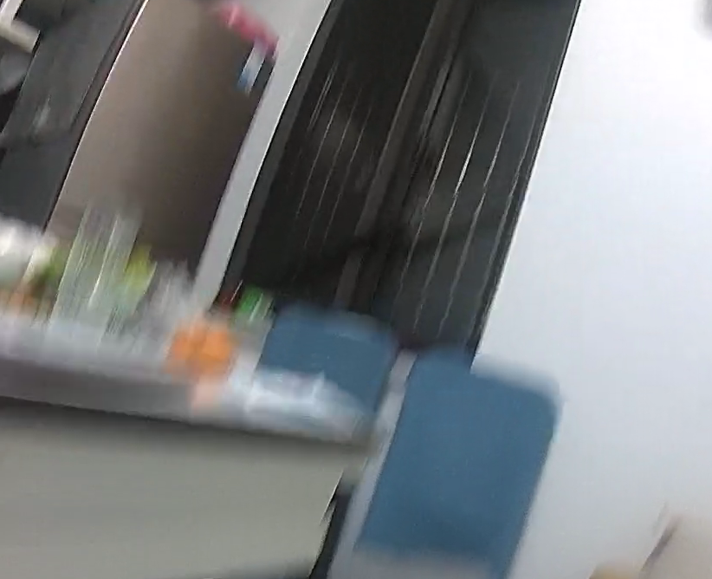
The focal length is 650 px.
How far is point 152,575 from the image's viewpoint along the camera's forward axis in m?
0.55

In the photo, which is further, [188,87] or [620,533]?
[188,87]

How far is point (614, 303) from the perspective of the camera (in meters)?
1.37

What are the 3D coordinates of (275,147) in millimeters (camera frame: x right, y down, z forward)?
(-265, -474, 2110)

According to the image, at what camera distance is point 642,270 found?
1363 millimetres

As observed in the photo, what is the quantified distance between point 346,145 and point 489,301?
751 mm

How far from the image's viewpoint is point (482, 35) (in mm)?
1860

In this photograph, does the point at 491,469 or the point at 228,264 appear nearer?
the point at 491,469

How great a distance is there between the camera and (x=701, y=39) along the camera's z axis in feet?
4.75

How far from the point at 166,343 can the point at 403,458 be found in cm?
70.4

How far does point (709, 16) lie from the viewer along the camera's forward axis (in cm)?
144.7

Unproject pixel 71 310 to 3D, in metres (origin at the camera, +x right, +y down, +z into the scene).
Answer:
(-0.359, 0.012, 0.770)

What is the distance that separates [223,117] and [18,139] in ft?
2.11

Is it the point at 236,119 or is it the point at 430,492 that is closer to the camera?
the point at 430,492

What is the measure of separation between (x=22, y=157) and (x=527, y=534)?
5.644 feet

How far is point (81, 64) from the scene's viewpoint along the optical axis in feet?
5.50

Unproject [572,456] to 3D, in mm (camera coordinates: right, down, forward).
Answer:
(468, 351, 1317)

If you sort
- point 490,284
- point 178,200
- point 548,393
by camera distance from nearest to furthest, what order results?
point 548,393 → point 490,284 → point 178,200

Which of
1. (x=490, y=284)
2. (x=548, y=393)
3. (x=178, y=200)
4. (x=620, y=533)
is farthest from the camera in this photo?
(x=178, y=200)

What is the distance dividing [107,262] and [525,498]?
995mm

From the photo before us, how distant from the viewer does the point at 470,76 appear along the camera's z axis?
185.0cm

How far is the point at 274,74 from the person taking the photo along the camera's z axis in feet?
6.90

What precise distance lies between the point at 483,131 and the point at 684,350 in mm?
830
